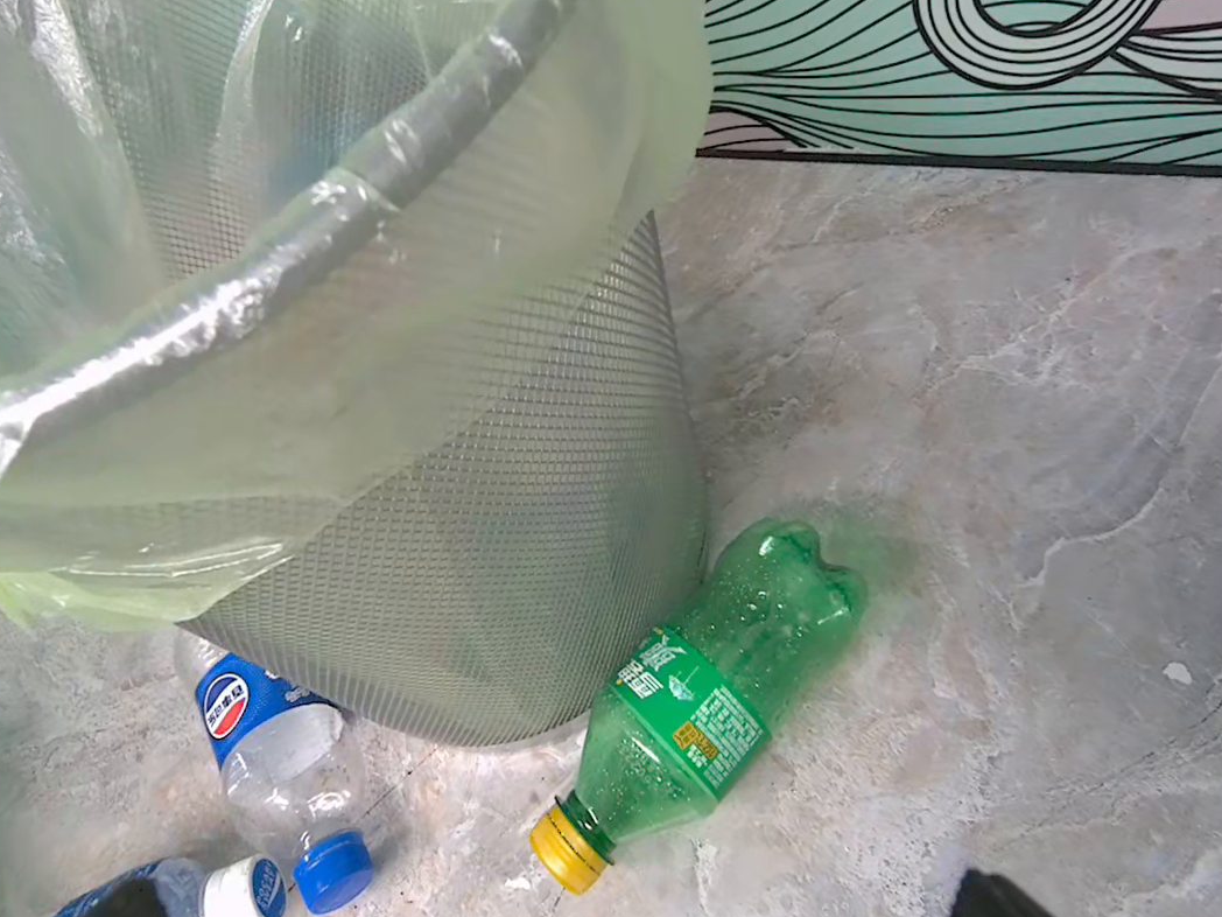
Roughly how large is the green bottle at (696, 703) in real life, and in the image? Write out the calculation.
Physical size: about 15.6 cm
Edge pixels: (552, 874), (820, 558)
Size in the image = sqrt((820 - 552)^2 + (874 - 558)^2) = 414 px
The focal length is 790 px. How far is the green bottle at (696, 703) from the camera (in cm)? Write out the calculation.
Distance = focal length * physical size / size in the image = 790 * 15.6 / 414 = 29.8 cm
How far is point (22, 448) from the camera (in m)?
0.125
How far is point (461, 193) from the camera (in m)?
0.132
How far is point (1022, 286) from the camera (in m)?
0.403
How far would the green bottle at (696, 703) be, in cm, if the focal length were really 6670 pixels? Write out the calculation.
Distance = focal length * physical size / size in the image = 6670 * 15.6 / 414 = 251.3 cm
